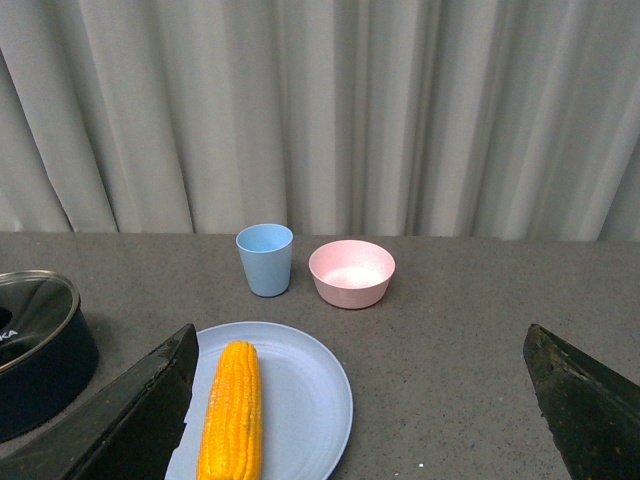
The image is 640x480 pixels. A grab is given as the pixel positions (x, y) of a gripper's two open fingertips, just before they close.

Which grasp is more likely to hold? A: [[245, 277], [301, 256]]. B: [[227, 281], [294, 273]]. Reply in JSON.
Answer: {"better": "A", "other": "slips"}

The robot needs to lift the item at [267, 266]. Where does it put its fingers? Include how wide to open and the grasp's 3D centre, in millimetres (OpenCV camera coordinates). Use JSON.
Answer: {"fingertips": [[238, 272], [300, 261]], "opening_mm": 86, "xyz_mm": [-68, 30, 537]}

